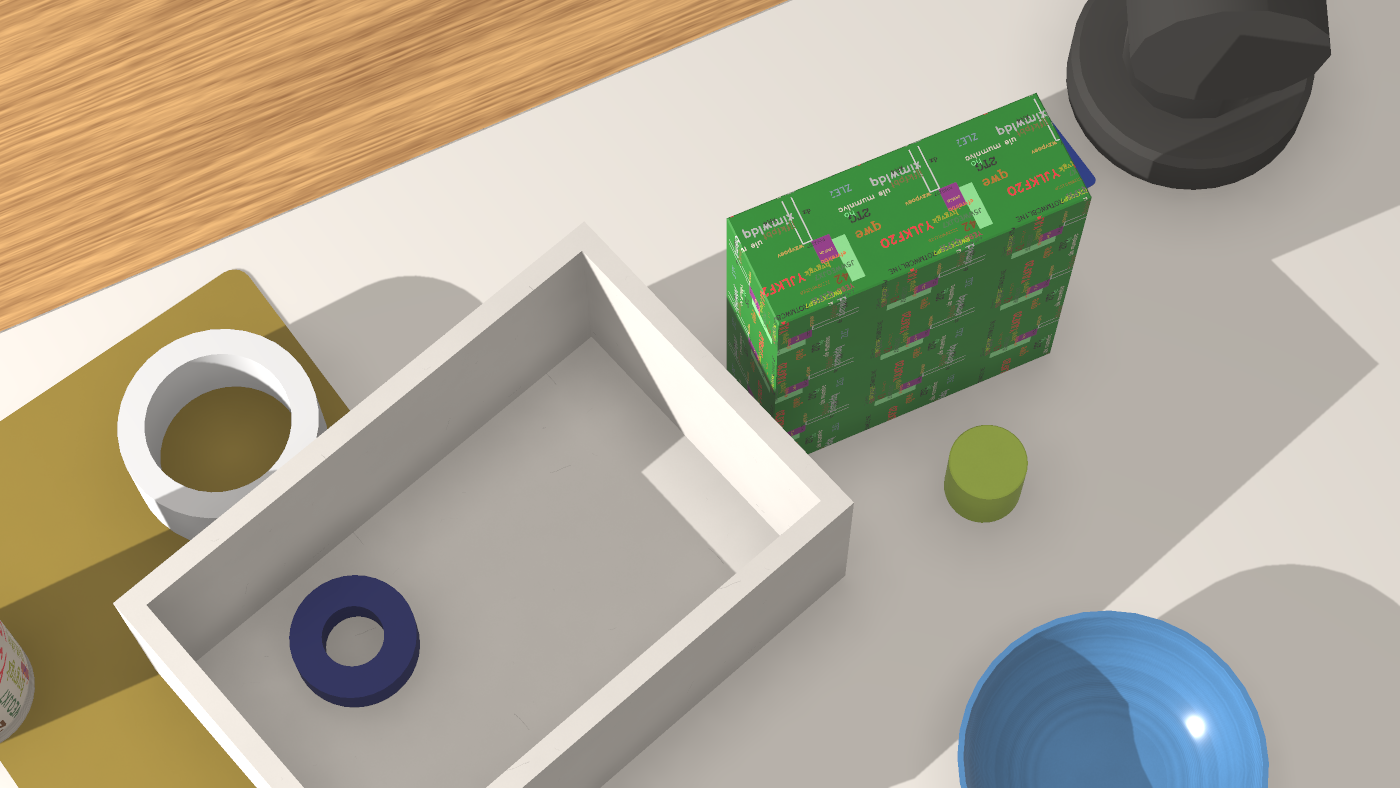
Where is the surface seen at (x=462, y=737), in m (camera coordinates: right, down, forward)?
(-0.121, 0.176, 1.596)

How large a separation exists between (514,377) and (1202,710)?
394 mm

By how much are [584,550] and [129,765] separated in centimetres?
25.8

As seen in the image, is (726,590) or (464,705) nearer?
(726,590)

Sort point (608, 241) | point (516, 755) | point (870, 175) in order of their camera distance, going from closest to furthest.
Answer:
point (870, 175)
point (516, 755)
point (608, 241)

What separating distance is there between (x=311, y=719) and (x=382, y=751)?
0.134 feet

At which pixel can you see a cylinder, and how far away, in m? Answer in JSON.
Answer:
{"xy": [985, 473], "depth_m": 1.605}

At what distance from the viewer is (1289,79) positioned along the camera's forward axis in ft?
5.249

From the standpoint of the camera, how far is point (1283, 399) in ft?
5.449

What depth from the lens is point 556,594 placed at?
5.321 ft

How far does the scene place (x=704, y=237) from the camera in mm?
1696

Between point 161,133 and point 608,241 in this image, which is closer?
point 608,241

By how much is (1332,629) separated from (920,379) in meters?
0.250

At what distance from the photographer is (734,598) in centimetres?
149.8

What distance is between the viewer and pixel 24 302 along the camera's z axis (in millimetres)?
2637

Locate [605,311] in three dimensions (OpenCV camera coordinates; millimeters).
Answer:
(-49, -43, 1609)

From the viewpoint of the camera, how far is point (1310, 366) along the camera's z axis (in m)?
1.667

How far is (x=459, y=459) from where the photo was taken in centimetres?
164.8
